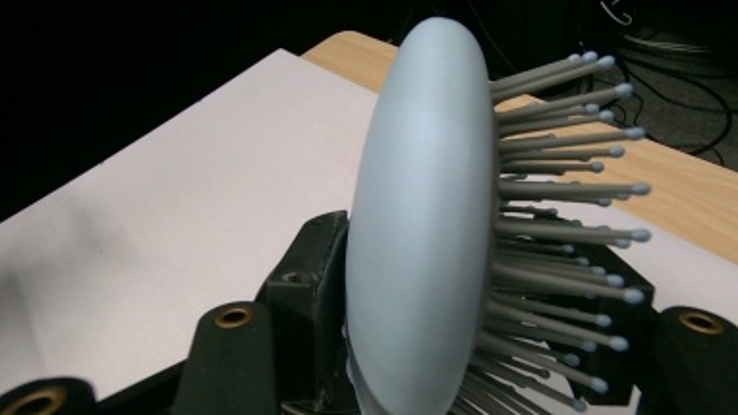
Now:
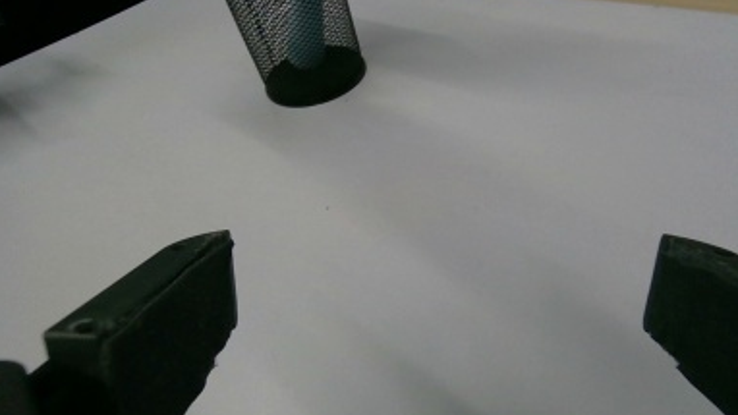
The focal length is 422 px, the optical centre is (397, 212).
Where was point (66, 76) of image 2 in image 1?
[82, 251]
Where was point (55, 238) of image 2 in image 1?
out of view
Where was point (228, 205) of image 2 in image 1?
out of view
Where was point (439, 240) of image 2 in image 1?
out of view
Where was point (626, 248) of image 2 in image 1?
out of view
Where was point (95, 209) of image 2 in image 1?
out of view
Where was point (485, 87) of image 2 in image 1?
out of view
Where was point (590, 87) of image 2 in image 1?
out of view
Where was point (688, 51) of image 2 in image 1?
out of view
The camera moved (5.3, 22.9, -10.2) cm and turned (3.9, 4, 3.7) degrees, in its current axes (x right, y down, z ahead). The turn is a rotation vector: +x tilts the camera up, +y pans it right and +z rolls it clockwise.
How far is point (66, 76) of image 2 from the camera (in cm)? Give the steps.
In image 1: (82, 251)
Lens distortion: small
Corrected for the turn = (82, 251) rotated by (-3.9, -4, -3.7) degrees = (34, 306)
Shift in y = 306 - 76 = 230 px
Pixels from centre = 306 - 212 = 94 px
Depth = (focal length * move down - pixels from centre * move ahead) / shift = (422 * 22.9 - 94 * (-10.2)) / 230 = (9663.8 - (-958.8)) / 230 = 10622.6 / 230 = 46.2 cm
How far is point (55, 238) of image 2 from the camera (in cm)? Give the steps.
In image 1: out of view, so can't triangulate
Depth by eye: about 27.1 cm
